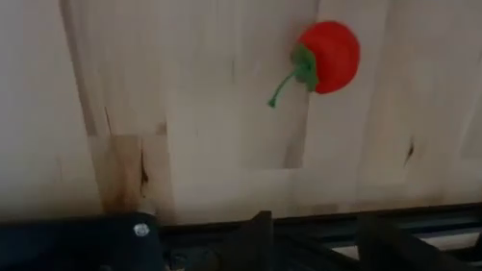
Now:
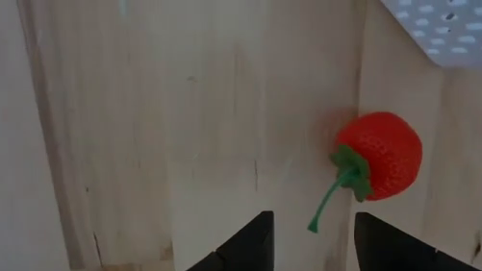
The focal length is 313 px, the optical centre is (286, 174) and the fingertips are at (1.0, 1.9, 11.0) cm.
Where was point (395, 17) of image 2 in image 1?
out of view
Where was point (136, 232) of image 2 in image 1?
[137, 110]
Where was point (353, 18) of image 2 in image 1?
out of view
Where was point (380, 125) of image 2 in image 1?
[328, 30]
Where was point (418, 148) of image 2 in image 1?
[357, 51]
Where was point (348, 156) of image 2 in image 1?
[303, 55]
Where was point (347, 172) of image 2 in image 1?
[301, 67]
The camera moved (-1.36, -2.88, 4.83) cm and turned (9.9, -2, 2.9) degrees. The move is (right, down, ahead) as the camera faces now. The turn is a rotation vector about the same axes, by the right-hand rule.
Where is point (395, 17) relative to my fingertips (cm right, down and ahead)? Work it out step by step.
In image 1: out of view, so can't triangulate
Depth by eye ≈ 13.8 cm
Right of the camera = (x − centre x) × depth ÷ focal length = (395 − 286) × 13.8 ÷ 313 = 4.8 cm
Down from the camera = (y − centre y) × depth ÷ focal length = (17 − 174) × 13.8 ÷ 313 = -6.9 cm
Offset = (right, down, depth) − fingertips = (4.8, -6.9, 13.8) − (1.0, 1.9, 11.0) = (3.8, -8.8, 2.8) cm
Between the fingers? no
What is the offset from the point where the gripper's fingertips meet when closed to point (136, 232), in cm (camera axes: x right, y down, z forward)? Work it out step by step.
In image 1: (137, 110)
Lens distortion: small
Without the rotation = (137, 110) rotated by (-9.9, 2, -2.9) degrees = (151, 173)
Disparity in y = 173 − 232 = -59 px
Pixels from centre = 173 − 174 = -1 px
Depth = (focal length × move down − pixels from centre × move ahead) ÷ disparity = (313 × (-2.88) − (-1) × 4.83) ÷ (-59) = (-901.44 − (-4.83)) ÷ (-59) = -896.61 ÷ (-59) = 15.2 cm
Right of the camera = (x − centre x) × depth ÷ focal length = (136 − 286) × 15.2 ÷ 313 = -7.3 cm
Down from the camera = (y − centre y) × depth ÷ focal length = (232 − 174) × 15.2 ÷ 313 = 2.8 cm
Offset = (right, down, depth) − fingertips = (-7.3, 2.8, 15.2) − (1.0, 1.9, 11.0) = (-8.3, 0.9, 4.2) cm
Between the fingers? no
